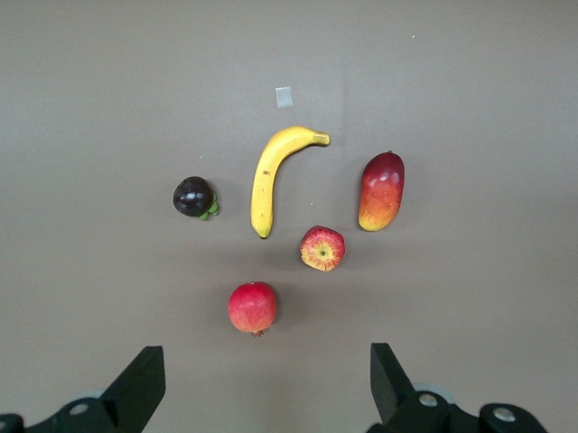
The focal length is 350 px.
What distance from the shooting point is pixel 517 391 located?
0.61m

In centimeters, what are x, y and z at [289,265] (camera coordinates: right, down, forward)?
(-0.4, 7.6, 58.6)

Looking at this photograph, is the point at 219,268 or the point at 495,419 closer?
the point at 495,419

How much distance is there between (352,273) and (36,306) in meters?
0.56

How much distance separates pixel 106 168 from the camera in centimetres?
57.1

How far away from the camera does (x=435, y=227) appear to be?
1.857ft

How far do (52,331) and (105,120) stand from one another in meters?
0.39

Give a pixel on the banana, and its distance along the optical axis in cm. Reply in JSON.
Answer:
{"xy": [271, 176], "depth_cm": 53.2}

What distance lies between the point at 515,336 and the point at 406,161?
0.36 m

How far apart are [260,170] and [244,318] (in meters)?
0.23

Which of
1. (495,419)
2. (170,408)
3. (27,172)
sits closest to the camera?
(495,419)

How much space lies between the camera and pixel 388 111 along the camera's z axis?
1.775 ft

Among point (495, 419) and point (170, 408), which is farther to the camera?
point (170, 408)

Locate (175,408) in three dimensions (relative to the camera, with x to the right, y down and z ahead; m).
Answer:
(-0.213, 0.345, 0.637)

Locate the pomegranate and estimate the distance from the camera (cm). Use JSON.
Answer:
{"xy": [252, 308], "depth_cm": 53.2}

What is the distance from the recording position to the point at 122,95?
1.809ft

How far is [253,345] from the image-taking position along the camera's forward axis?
0.61 m

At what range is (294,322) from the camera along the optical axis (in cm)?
60.1

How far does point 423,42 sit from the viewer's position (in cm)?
52.3
